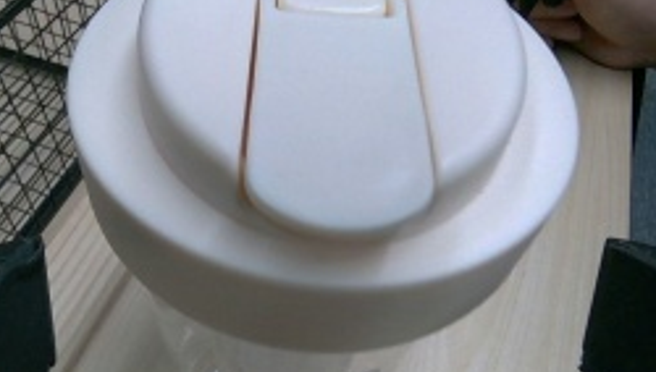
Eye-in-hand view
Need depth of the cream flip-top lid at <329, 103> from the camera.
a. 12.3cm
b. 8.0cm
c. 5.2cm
b
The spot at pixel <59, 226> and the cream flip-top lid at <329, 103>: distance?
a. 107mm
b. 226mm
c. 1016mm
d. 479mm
b
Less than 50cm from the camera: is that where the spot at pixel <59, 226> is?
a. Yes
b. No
a
